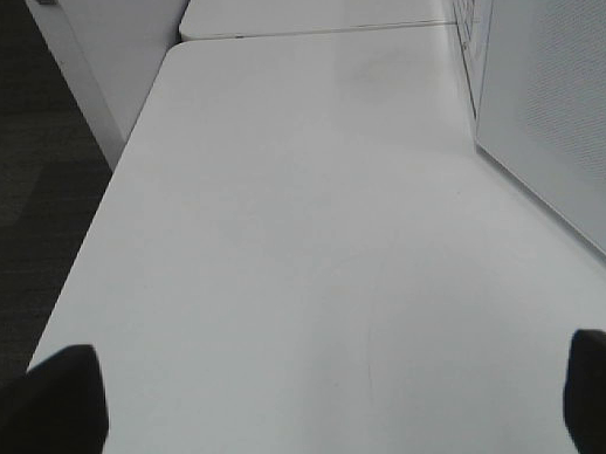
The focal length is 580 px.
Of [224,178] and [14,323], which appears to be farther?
[14,323]

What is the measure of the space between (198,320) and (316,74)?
0.334m

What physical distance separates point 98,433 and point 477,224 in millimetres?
401

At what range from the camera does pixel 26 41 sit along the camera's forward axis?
232.1 cm

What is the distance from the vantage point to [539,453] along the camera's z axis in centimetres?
34.3

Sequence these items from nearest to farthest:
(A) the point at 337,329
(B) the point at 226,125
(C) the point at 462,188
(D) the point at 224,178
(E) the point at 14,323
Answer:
(A) the point at 337,329
(C) the point at 462,188
(D) the point at 224,178
(B) the point at 226,125
(E) the point at 14,323

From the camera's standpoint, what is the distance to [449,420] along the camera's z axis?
0.364m

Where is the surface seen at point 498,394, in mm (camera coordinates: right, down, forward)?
(127, 109, 372)

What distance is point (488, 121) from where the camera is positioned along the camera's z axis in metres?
0.494

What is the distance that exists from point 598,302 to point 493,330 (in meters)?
0.080

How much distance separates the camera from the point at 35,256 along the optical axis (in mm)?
1518

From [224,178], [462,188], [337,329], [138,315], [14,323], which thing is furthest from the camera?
[14,323]

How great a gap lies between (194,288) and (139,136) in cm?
22.2

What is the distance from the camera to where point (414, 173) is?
522 mm

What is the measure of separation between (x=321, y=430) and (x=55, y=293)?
3.983ft

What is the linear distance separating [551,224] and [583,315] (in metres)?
0.088

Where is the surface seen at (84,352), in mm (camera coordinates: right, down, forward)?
(-42, 24, 114)

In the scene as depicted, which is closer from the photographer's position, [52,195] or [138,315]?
[138,315]

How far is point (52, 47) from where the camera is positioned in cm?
52.8

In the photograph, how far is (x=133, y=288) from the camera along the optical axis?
474 millimetres

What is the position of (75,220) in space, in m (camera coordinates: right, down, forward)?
(-0.610, -0.018, 1.591)

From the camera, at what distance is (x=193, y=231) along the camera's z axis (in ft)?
1.671

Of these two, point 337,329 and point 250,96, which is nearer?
point 337,329
